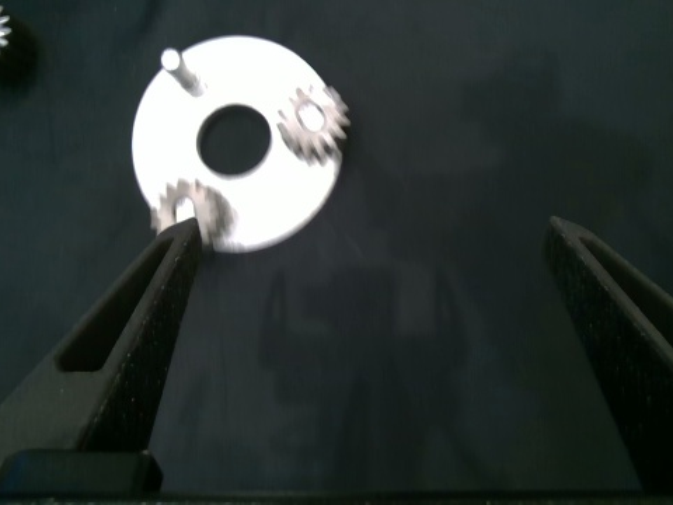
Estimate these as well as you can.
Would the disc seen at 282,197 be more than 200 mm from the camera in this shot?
yes

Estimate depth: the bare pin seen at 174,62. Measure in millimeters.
266 mm

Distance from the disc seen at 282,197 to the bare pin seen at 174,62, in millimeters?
101 mm

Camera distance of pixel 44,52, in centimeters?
30.8 cm

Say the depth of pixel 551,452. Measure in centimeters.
28.2 cm

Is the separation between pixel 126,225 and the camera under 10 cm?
no

